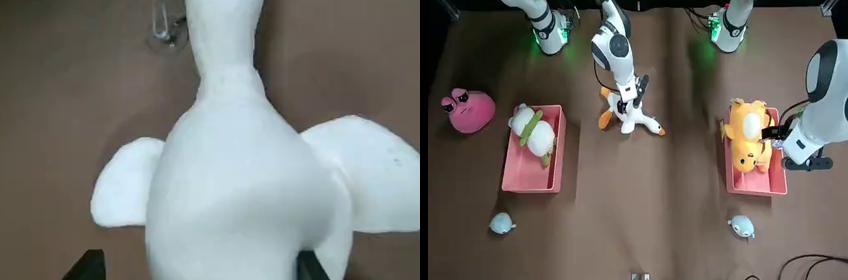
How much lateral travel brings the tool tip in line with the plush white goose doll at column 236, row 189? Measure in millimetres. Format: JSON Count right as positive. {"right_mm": 15}
